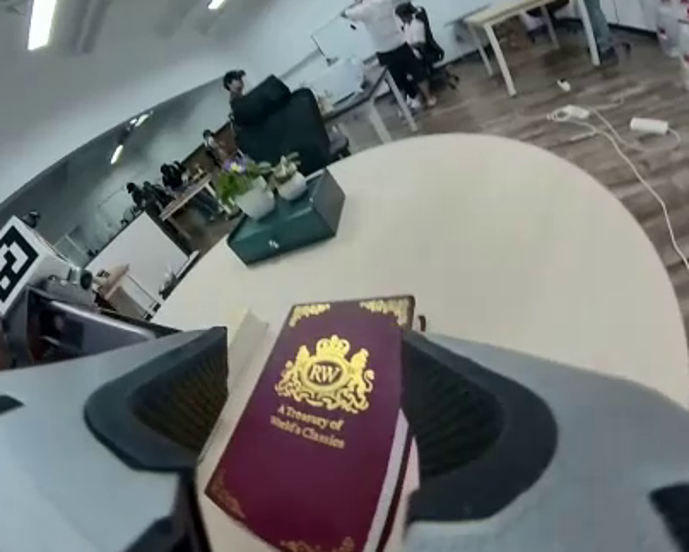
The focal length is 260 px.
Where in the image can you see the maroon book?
[322, 450]

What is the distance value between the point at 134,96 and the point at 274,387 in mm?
4409

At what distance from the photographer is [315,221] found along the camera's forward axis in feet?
1.46

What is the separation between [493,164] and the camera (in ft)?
1.18

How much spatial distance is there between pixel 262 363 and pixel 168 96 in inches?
179.95

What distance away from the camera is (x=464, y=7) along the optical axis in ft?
8.08

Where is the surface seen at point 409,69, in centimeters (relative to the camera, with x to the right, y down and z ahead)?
(85.8, -237.2, 238.1)

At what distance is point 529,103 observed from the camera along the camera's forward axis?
159.3cm

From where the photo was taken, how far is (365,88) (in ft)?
4.79

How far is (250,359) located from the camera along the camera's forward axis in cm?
36.3

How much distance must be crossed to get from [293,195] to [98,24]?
13.840 feet

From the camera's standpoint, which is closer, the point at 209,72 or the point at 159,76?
the point at 159,76

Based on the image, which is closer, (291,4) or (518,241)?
(518,241)

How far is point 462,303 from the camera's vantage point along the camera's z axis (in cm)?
26.6

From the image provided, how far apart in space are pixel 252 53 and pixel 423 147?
5.46m

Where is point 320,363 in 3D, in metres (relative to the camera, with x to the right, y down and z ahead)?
(-0.022, 0.084, 0.252)

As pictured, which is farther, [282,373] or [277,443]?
[282,373]

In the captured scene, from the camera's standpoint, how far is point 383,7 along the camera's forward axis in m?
1.72
